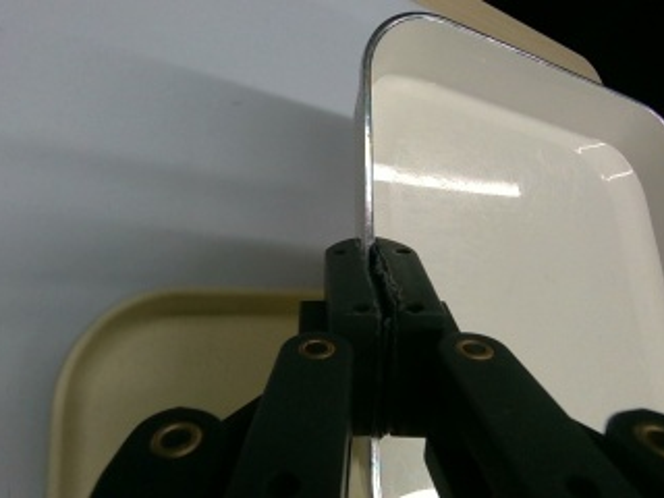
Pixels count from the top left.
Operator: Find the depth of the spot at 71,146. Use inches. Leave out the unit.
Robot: 6.3
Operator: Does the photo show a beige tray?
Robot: yes
